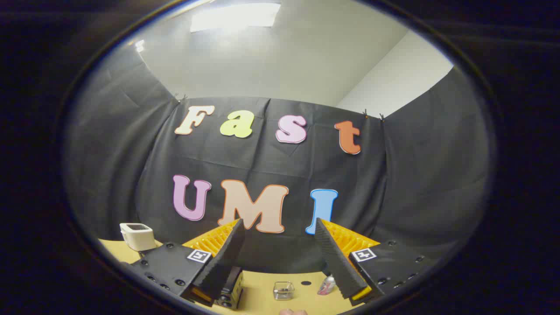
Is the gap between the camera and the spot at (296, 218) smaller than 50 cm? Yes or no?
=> no
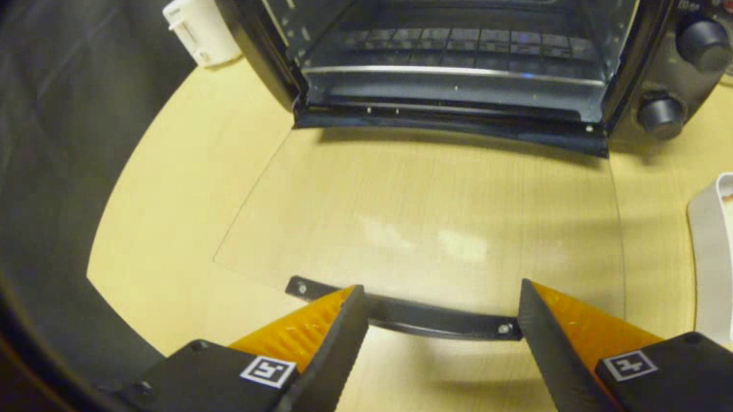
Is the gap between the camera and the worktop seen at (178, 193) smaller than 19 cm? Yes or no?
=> no
